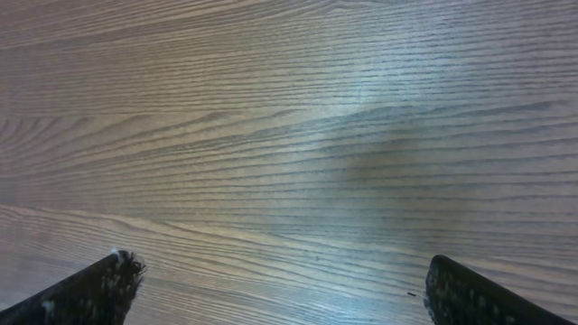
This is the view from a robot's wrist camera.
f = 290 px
Prompt: Could you estimate how far the spot at pixel (x=135, y=176) is from the camera?
Response: 0.334 m.

Prompt: What is the depth value of the spot at pixel (x=459, y=142)?
Response: 0.226 m.

Prompt: Can you tell how far the spot at pixel (x=176, y=220) is from the camera?
Response: 0.324 m.

